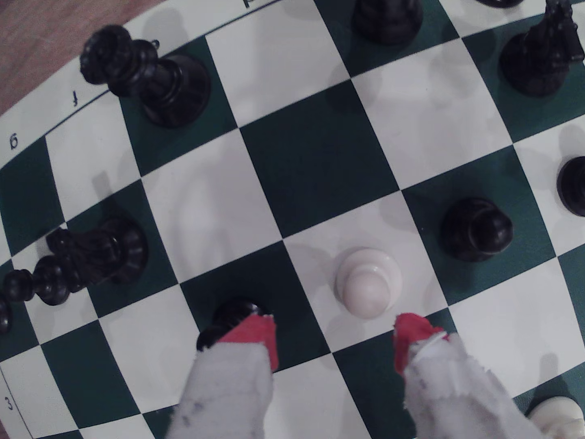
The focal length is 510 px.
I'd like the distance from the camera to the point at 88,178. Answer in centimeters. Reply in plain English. Depth: 16 cm.
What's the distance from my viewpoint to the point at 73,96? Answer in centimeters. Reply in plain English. That's 16 cm.
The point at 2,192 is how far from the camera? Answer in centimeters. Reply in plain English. It's about 17 cm away.
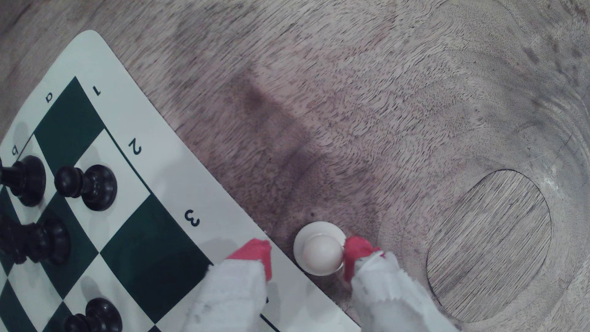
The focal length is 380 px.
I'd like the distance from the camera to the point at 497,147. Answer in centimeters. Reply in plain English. Depth: 13 cm.
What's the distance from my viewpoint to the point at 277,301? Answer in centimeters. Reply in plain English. That's 13 cm.
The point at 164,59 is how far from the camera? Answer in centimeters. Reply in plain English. It's about 14 cm away.
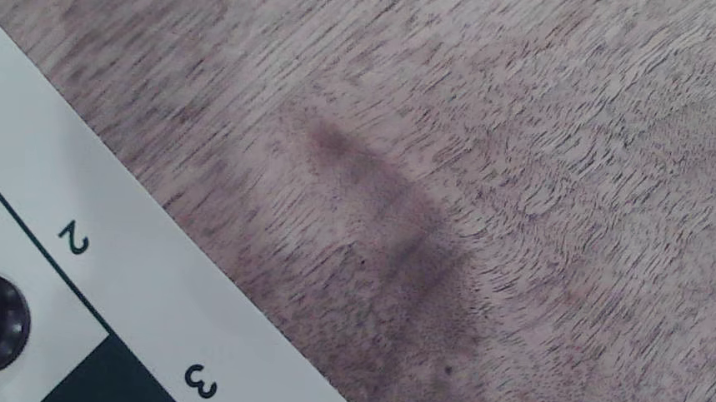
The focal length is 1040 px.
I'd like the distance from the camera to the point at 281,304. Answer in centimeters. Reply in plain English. Depth: 18 cm.
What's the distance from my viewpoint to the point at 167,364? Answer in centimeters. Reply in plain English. That's 18 cm.
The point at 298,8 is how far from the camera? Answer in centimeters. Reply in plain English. It's about 20 cm away.
